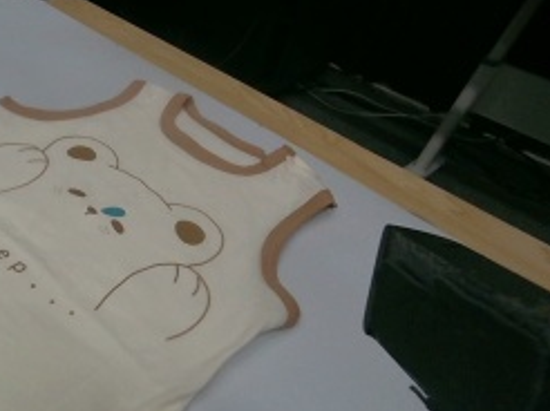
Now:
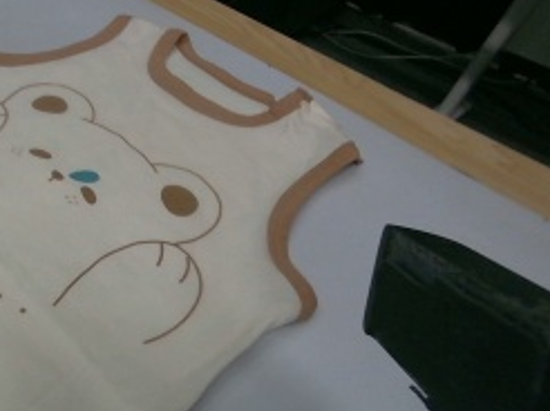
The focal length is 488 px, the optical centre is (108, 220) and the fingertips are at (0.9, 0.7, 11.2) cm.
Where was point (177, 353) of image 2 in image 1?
[192, 347]
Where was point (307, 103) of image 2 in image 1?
[291, 157]
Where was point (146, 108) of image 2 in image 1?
[160, 158]
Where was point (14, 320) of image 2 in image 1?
[65, 320]
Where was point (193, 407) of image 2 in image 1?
[206, 385]
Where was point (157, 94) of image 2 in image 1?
[169, 147]
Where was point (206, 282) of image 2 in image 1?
[213, 295]
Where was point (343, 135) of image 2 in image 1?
[321, 184]
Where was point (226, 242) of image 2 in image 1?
[228, 265]
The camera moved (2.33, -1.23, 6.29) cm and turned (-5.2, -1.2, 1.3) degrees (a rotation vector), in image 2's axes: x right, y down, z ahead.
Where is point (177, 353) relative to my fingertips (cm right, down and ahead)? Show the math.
Same point in image 1: (192, 347)
Lens distortion: small
Corrected for the turn = (192, 347) rotated by (5.2, 1.2, -1.3) degrees = (203, 299)
Parallax in y = 299 − 353 = -54 px
Pixels from centre = 299 − 220 = 79 px
Depth = (focal length × move down − pixels from centre × move ahead) ÷ parallax = (488 × (-1.23) − 79 × 6.29) ÷ (-54) = (-600.24 − 496.91) ÷ (-54) = -1097.15 ÷ (-54) = 20.3 cm
Right of the camera = (x − centre x) × depth ÷ focal length = (177 − 108) × 20.3 ÷ 488 = 2.9 cm
Down from the camera = (y − centre y) × depth ÷ focal length = (353 − 220) × 20.3 ÷ 488 = 5.5 cm
Offset = (right, down, depth) − fingertips = (2.9, 5.5, 20.3) − (0.9, 0.7, 11.2) = (2.0, 4.8, 9.1) cm
Between the fingers? no
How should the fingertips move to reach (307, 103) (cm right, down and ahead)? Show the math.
Same point in image 1: (291, 157)
Lens distortion: small
Corrected for the turn = (291, 157) rotated by (5.2, 1.2, -1.3) degrees = (304, 106)
Parallax in x = 304 − 307 = -3 px, too small to triangulate
Depth ≈ 32.6 cm
Right of the camera = (x − centre x) × depth ÷ focal length = (307 − 108) × 32.6 ÷ 488 = 13.3 cm
Down from the camera = (y − centre y) × depth ÷ focal length = (103 − 220) × 32.6 ÷ 488 = -7.8 cm
Offset = (right, down, depth) − fingertips = (13.3, -7.8, 32.6) − (0.9, 0.7, 11.2) = (12.4, -8.5, 21.4) cm
Between the fingers? no
